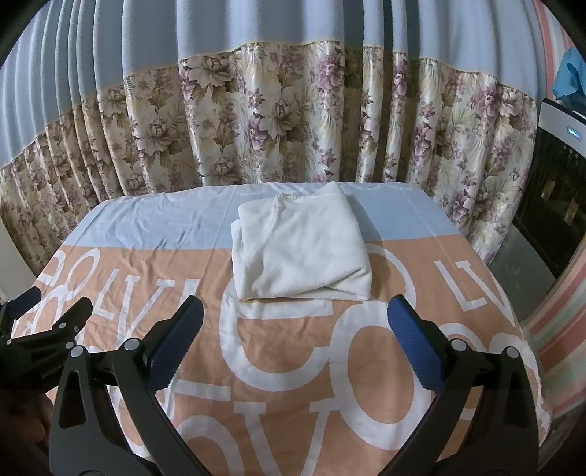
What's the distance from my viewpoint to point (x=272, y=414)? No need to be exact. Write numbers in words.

seven inches

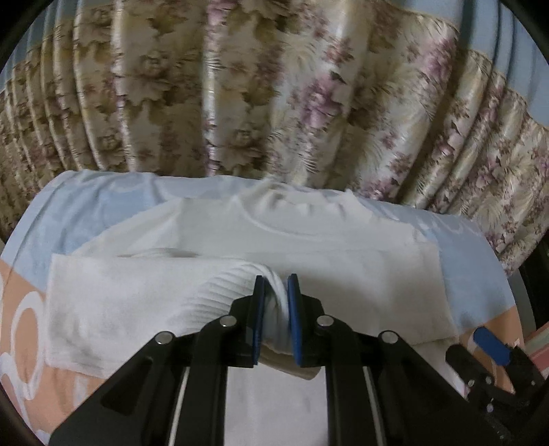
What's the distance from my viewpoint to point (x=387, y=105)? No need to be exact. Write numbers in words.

fifteen inches

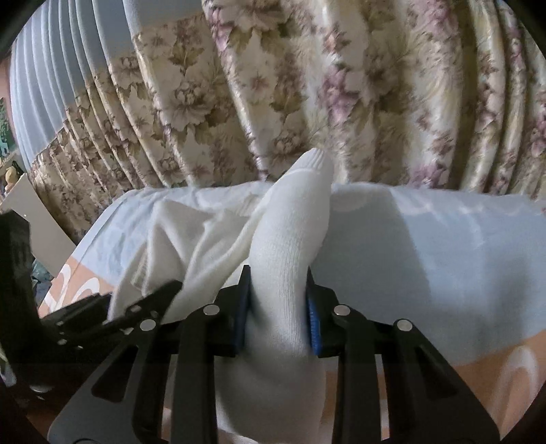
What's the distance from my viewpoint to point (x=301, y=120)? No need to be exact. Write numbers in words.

nineteen inches

